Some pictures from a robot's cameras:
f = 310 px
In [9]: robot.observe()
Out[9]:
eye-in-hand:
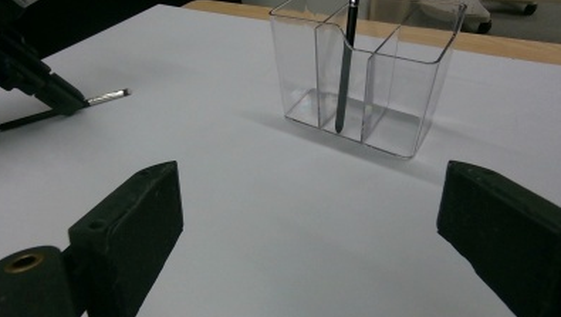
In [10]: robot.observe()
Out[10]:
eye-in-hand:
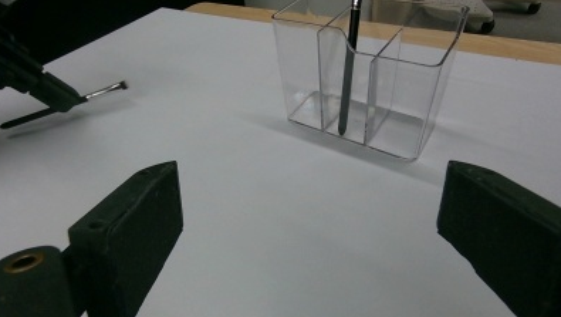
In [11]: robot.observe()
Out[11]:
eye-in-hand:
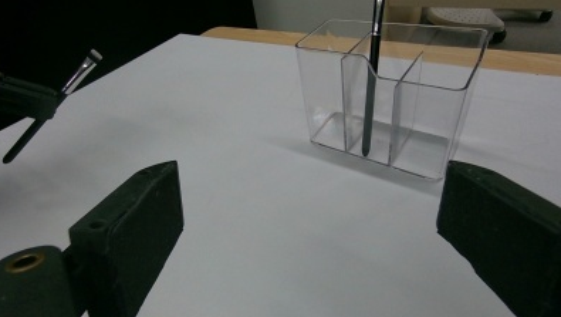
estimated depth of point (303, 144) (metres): 0.311
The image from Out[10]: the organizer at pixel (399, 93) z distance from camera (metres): 0.211
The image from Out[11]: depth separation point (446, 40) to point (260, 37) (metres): 0.373
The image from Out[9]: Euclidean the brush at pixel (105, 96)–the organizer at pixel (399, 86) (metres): 0.335
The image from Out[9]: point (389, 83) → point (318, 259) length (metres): 0.127
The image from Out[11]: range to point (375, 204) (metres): 0.242
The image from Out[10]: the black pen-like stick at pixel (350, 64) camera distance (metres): 0.219
